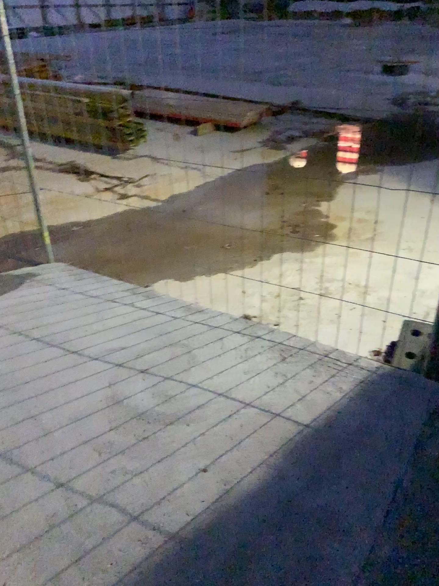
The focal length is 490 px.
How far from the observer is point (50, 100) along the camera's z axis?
2.80 metres

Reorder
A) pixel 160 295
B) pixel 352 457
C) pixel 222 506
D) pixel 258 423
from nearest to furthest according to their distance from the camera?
1. pixel 222 506
2. pixel 352 457
3. pixel 258 423
4. pixel 160 295

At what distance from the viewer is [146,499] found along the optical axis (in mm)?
1655

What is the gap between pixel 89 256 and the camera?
3811 mm

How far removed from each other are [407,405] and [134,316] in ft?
4.74

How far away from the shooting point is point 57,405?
2.09m

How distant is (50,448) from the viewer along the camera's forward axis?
1.88 m

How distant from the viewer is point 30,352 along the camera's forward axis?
245 centimetres

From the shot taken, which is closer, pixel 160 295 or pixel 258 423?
pixel 258 423

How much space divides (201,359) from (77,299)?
98 centimetres

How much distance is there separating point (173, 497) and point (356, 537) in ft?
1.98

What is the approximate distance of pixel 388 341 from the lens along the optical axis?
2.79 meters

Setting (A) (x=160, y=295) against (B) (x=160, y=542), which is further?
(A) (x=160, y=295)

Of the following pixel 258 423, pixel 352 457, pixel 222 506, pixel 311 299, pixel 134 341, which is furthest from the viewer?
pixel 311 299

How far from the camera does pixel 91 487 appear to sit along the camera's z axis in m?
1.71

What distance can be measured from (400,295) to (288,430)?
1.69m

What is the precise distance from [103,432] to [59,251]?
2.23m

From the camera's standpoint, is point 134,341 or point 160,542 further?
point 134,341

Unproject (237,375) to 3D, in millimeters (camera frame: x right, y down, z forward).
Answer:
(87, 399, 2186)

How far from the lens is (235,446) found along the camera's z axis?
1.83 metres

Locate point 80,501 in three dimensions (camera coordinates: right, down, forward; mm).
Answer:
(-476, 738, 1670)

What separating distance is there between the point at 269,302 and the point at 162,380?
1200mm

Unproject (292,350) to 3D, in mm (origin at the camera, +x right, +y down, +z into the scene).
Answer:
(354, 303, 2316)
